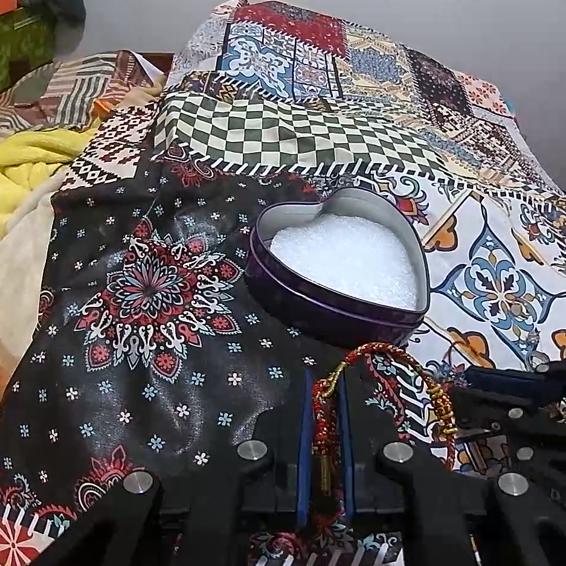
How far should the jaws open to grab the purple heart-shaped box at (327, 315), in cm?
10.0 cm
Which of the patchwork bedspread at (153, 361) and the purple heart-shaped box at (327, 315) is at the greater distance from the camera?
the purple heart-shaped box
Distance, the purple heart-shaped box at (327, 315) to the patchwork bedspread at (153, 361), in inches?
3.4 in
